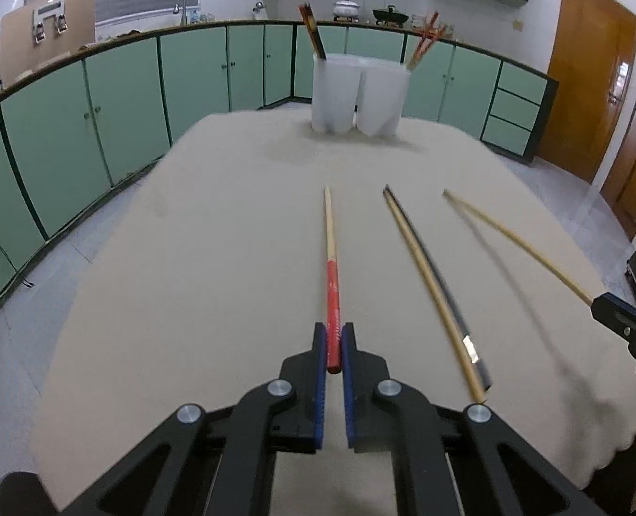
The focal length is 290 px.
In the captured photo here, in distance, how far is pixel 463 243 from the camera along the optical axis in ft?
0.854

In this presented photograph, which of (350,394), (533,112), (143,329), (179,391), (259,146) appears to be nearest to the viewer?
(350,394)

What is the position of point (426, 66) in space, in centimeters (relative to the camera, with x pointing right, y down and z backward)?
(78.3, -143.8, -171.7)

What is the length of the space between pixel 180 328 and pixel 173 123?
1610 millimetres

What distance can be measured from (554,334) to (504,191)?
24.8 cm

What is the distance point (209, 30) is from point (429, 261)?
1800 mm

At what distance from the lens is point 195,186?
31.2cm

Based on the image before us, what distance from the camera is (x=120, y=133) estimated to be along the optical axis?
1090 millimetres

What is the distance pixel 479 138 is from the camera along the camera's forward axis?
74.34 inches

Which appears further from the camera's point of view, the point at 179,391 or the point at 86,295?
the point at 86,295

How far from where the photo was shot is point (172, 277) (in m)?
0.215

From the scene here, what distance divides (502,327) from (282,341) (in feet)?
0.551

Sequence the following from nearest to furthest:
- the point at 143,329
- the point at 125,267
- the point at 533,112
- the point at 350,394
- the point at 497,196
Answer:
the point at 350,394, the point at 143,329, the point at 125,267, the point at 497,196, the point at 533,112

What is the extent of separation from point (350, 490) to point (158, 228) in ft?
0.886

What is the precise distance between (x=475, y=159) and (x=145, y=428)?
0.547m

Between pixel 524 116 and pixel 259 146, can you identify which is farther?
pixel 524 116

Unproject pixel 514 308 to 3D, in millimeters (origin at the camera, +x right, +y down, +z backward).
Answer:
(167, 43, -204)

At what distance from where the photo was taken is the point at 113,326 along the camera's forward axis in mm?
177

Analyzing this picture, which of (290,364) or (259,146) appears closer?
(290,364)

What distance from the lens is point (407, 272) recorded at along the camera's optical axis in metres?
0.229

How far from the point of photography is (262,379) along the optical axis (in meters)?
0.162

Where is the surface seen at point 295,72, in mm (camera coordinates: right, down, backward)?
(-217, -1635, -2182)

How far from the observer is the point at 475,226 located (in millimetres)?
282
